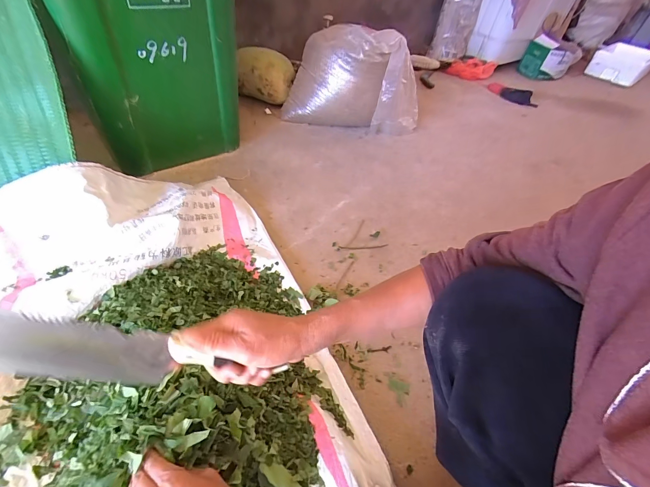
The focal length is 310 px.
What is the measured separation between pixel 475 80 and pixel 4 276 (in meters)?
1.840

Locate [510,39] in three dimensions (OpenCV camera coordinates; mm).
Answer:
(812, -891, 1349)

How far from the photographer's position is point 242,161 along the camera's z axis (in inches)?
40.19

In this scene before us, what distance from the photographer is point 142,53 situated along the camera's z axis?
692mm

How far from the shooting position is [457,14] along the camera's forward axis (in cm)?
133.2

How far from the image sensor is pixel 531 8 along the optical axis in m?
1.207

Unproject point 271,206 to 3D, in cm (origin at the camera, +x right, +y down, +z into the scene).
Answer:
(-15.5, -10.6, 89.2)

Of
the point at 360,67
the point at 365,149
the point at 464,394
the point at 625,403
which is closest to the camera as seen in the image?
the point at 625,403

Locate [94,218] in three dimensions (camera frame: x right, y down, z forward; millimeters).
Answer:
(-478, -52, 642)

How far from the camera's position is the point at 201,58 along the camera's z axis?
2.608ft

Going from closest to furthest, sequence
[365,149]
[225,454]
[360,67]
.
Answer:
[225,454], [360,67], [365,149]

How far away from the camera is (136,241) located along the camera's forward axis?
658 millimetres

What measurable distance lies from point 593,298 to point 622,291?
0.016 meters

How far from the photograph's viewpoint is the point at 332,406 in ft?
1.713

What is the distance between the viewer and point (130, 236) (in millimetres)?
653

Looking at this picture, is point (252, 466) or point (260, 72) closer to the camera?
point (252, 466)

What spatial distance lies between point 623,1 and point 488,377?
2.185 metres

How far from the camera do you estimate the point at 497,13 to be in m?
1.282

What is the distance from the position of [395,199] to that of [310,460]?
71.4 centimetres

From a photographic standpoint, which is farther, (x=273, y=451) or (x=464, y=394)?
(x=273, y=451)

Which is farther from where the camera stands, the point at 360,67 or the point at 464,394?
the point at 360,67

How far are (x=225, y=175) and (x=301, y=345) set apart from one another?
770 mm

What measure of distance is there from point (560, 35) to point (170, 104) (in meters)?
1.779
